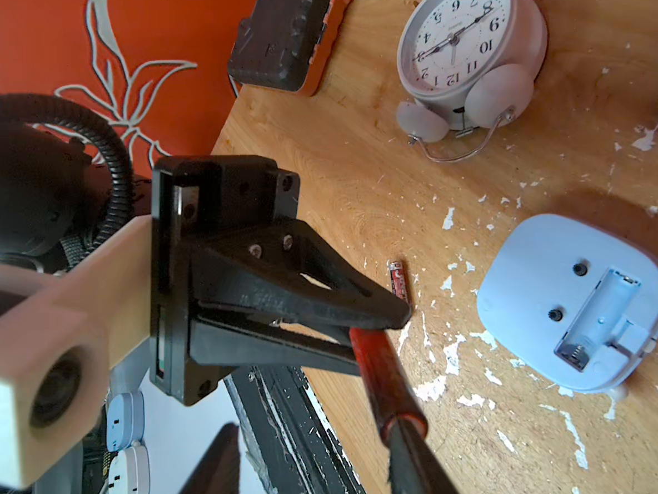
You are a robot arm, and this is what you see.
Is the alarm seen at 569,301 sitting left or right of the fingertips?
From what I can see, right.

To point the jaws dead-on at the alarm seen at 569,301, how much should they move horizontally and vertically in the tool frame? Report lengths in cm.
Go 15.1 cm right and 5.0 cm down.

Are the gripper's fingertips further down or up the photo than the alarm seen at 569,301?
The gripper's fingertips are further down in the photo.

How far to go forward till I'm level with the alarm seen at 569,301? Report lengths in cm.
12.3 cm in the pointing direction.

